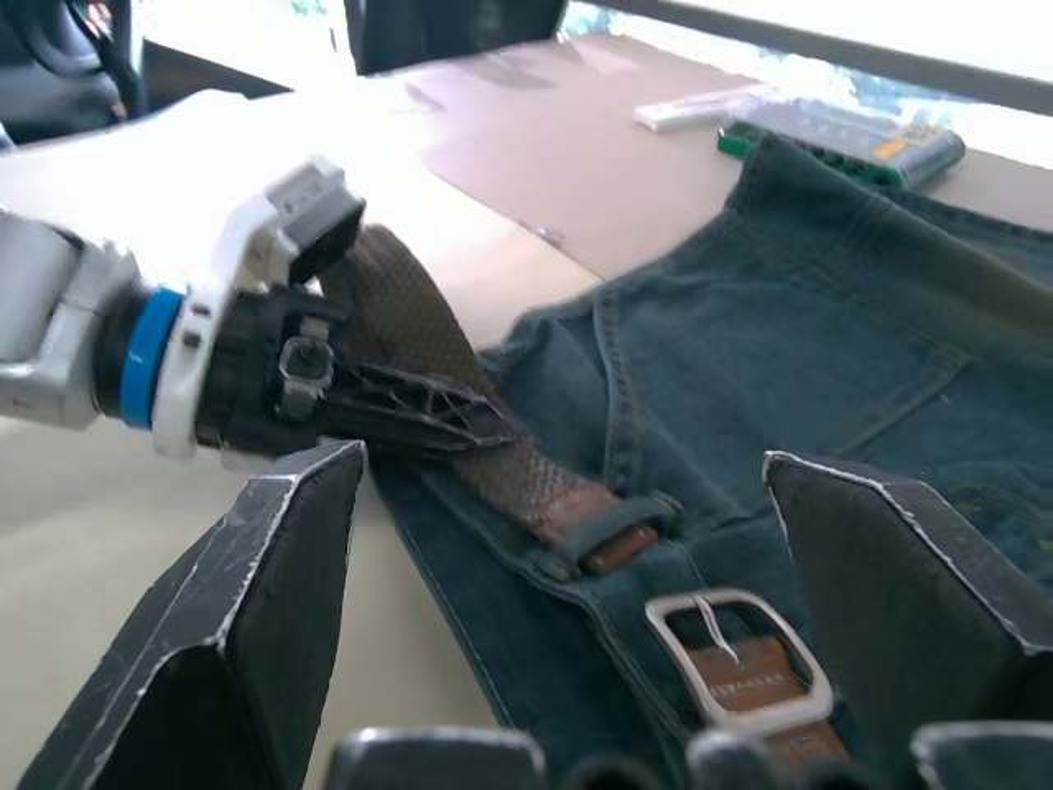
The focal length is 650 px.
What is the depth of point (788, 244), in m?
0.372
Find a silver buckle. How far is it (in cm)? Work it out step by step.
Pixel: (780, 716)
Endpoints: (705, 592), (784, 730)
Span in pixels = √((784 - 705)² + (730 - 592)²) = 159 px
Real span ≈ 4.2 cm
Depth = focal length × real span / span in pixels = 650 × 4.2 / 159 = 17.2 cm
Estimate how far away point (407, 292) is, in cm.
25.2
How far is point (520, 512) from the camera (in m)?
0.220
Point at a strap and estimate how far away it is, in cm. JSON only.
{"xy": [403, 325], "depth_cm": 25.0}
